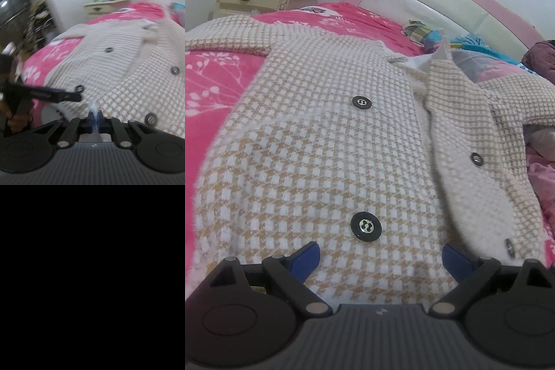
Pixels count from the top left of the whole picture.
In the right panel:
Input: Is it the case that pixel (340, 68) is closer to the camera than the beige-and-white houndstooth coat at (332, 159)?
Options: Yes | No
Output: No
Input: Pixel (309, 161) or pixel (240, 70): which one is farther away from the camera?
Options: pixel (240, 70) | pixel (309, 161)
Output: pixel (240, 70)
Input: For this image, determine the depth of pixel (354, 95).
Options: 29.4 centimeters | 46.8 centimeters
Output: 29.4 centimeters
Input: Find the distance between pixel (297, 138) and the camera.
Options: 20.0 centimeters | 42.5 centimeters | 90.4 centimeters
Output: 20.0 centimeters
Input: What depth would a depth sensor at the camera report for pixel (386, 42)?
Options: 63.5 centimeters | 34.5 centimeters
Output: 63.5 centimeters
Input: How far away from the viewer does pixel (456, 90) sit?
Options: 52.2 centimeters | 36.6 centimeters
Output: 36.6 centimeters
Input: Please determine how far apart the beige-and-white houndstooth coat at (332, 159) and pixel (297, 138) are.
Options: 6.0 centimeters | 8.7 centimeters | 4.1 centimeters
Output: 4.1 centimeters
